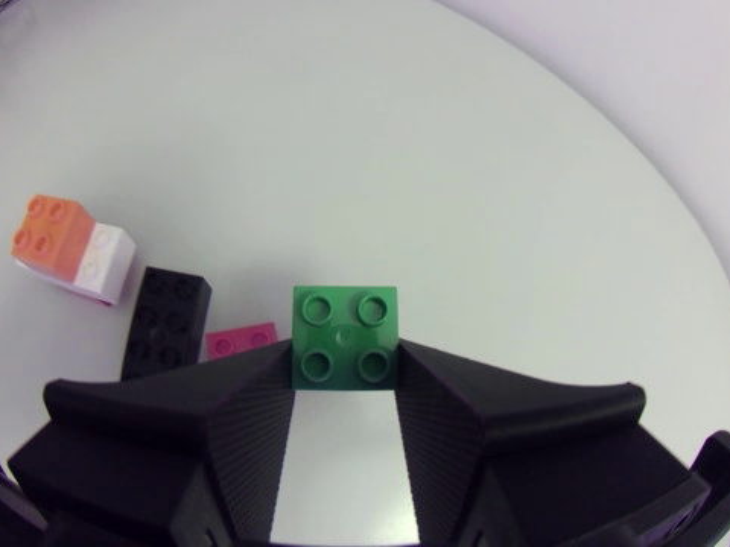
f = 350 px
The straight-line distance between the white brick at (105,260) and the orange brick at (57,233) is 2.6 cm.
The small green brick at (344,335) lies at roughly 10.0 cm from the camera.
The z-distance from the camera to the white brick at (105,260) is 11.9 cm.
